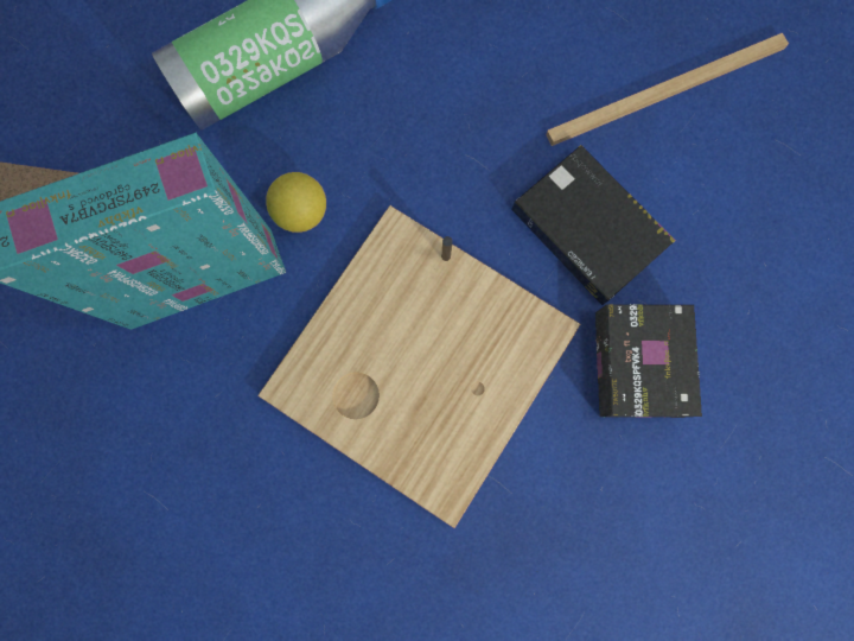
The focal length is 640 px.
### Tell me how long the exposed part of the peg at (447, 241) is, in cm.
3.5

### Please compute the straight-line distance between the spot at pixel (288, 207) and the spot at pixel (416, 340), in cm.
12.0

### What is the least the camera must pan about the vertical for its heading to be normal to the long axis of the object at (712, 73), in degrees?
24

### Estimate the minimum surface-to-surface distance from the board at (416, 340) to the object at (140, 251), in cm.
3.5

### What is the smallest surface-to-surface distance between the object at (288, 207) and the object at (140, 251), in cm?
0.5

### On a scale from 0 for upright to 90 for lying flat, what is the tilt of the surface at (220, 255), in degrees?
0

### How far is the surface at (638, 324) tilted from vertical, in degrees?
90

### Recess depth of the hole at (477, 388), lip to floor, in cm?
0.4

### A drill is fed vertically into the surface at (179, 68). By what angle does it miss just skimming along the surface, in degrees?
79

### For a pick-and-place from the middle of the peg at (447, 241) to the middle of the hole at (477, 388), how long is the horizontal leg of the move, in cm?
9.2

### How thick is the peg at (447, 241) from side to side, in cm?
0.6

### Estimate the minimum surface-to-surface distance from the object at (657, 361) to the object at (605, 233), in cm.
0.5

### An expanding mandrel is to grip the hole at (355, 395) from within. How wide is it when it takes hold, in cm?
3.1

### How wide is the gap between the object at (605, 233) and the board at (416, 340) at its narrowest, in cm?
2.3

